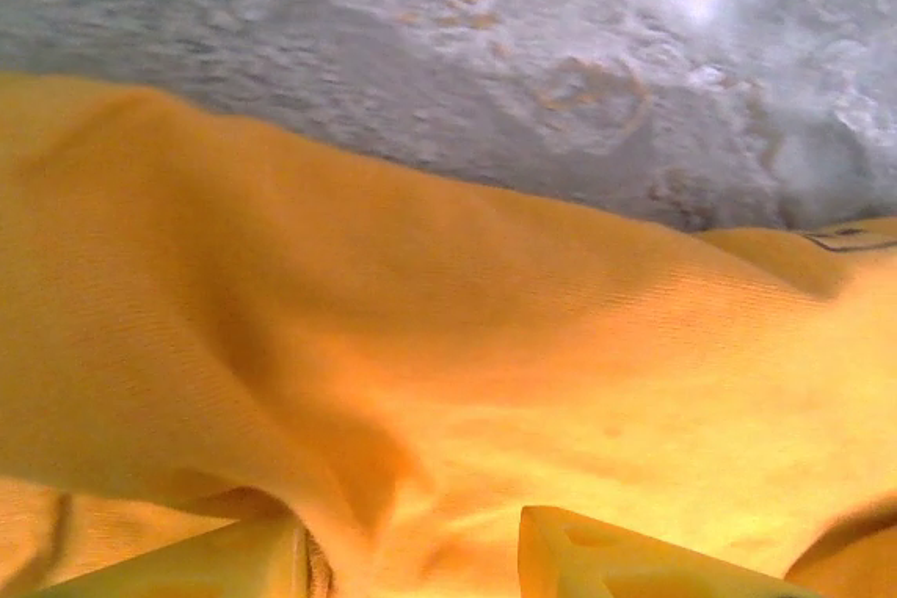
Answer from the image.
Q1. Approach-axis distance from fingertips to the shirt seen at (366, 327), please.
A1. 0.4 inches forward.

Q2. Shift needed to aim at the shirt seen at (366, 327), excluding any forward motion?
A2. Jog 0.3 inches left and 1.2 inches up.

